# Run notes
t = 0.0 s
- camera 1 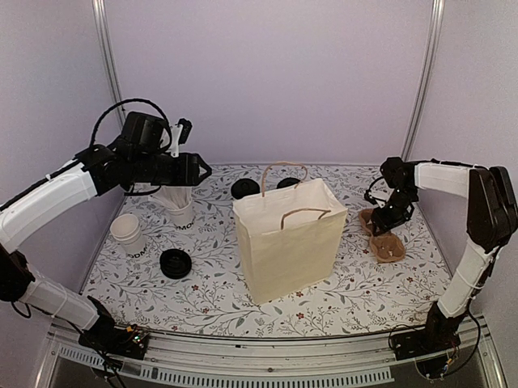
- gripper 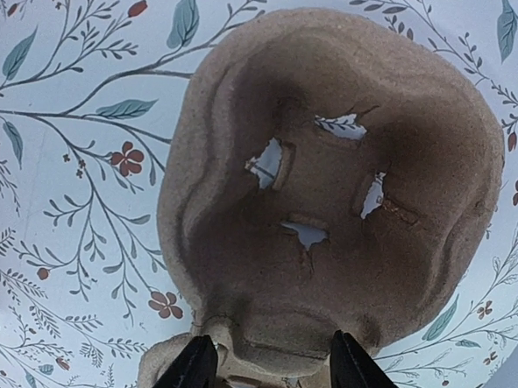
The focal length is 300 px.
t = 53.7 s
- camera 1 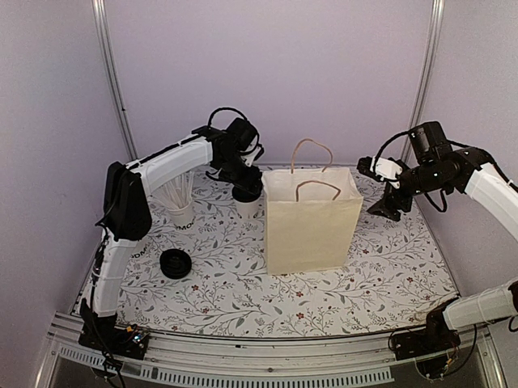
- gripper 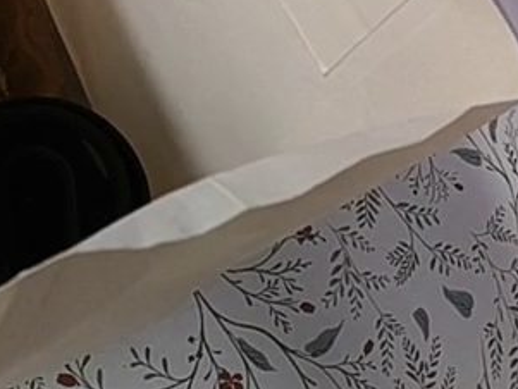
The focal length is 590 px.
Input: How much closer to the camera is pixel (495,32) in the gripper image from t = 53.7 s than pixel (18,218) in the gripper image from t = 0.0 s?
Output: 3.7 cm
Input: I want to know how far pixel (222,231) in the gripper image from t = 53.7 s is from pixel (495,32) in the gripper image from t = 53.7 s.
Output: 6.1 cm
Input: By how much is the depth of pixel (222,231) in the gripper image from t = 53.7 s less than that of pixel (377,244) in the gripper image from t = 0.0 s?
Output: 4.2 cm
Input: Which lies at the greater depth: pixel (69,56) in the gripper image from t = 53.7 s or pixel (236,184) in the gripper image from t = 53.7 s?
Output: pixel (69,56) in the gripper image from t = 53.7 s
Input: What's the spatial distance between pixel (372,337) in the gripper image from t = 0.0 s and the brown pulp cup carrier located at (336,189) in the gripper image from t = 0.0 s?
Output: 6.2 cm
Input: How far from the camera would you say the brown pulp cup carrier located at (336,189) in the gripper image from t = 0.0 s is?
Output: 12.3 cm
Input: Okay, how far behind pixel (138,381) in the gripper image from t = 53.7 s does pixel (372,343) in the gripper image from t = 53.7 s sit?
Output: 6.0 cm
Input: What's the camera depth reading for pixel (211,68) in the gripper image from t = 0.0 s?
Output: 7.3 cm
